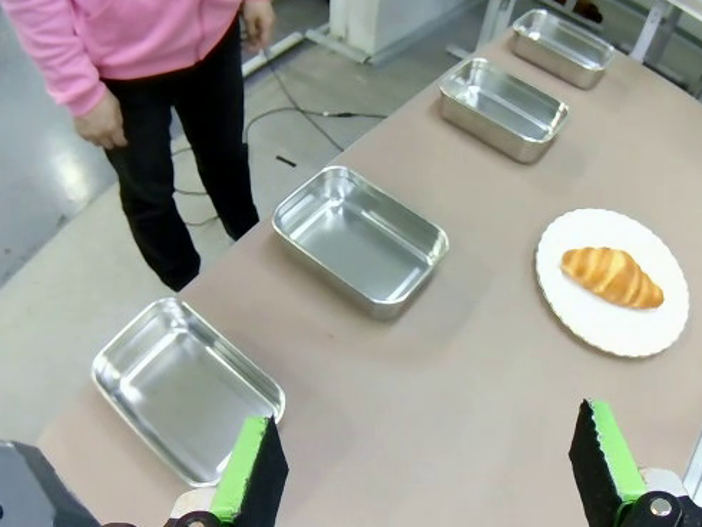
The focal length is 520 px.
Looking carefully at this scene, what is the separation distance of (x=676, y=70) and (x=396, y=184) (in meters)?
2.762

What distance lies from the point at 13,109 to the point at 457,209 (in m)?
2.431

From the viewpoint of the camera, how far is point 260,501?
11.3 centimetres

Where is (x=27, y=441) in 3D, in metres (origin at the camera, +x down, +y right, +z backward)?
(0.540, -1.023, -1.341)

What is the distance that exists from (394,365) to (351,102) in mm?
1765

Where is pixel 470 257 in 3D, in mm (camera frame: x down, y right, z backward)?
(-9, 149, -637)

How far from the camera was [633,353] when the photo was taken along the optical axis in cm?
55.0

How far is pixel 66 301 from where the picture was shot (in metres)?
1.609

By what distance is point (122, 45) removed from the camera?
29.87 inches

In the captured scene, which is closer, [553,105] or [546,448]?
[546,448]

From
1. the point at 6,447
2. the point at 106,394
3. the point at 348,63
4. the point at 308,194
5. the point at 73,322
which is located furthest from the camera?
the point at 348,63

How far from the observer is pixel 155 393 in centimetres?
52.2

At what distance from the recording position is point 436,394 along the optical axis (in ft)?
1.757

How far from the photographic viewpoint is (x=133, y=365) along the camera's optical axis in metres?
0.522

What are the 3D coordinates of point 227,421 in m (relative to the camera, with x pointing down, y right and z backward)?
(0.161, -0.129, -0.509)

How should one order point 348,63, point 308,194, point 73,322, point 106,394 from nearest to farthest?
1. point 106,394
2. point 308,194
3. point 73,322
4. point 348,63

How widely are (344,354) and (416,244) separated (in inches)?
6.32

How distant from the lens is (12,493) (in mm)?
837

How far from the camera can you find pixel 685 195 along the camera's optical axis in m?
0.726

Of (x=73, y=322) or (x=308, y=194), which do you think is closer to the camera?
(x=308, y=194)

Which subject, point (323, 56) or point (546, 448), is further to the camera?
point (323, 56)

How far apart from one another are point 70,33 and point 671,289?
3.154 feet

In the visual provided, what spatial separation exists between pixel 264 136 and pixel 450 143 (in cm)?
139.1
